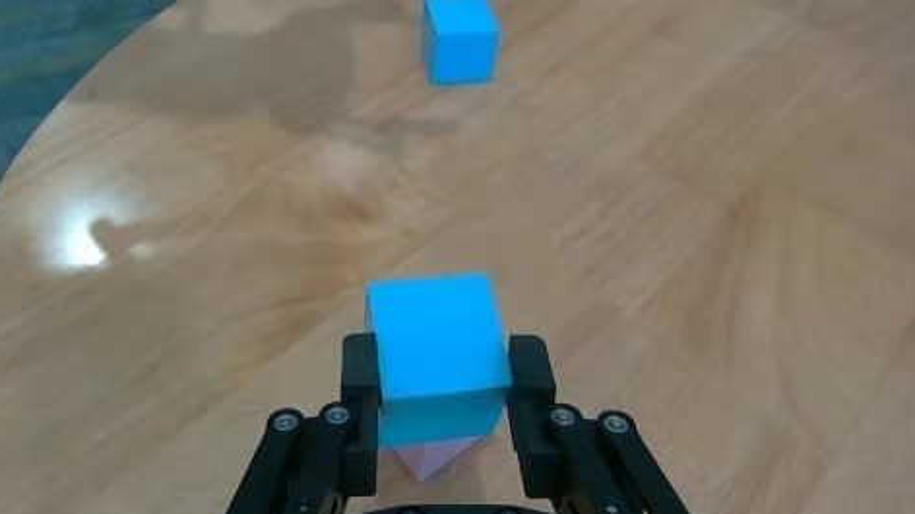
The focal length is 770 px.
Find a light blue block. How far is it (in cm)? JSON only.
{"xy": [442, 359], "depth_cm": 17.1}
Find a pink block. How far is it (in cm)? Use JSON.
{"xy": [425, 460], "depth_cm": 23.1}
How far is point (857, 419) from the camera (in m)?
0.255
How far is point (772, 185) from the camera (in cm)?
33.4
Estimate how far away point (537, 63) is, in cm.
38.8
